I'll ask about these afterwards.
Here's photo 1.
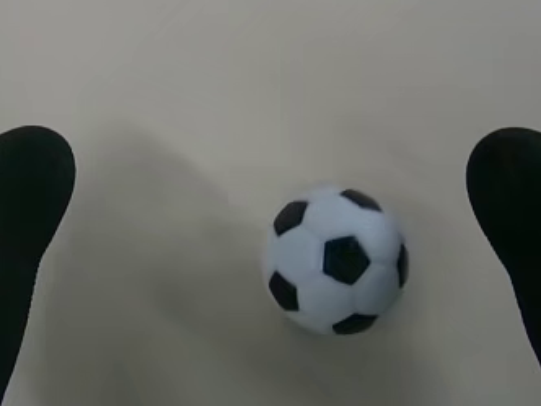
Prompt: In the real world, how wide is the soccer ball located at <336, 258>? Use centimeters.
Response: 2.2

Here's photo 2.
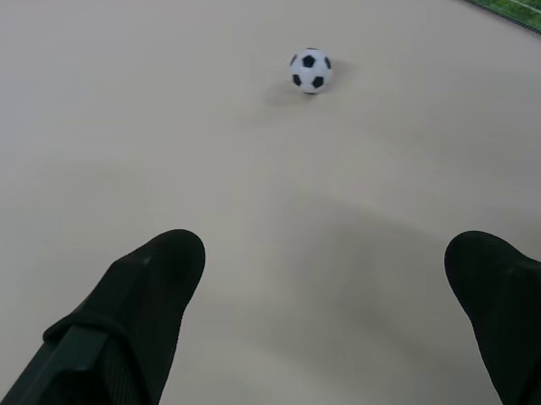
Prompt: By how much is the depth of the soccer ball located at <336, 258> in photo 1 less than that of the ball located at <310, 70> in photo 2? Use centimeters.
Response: 10.8

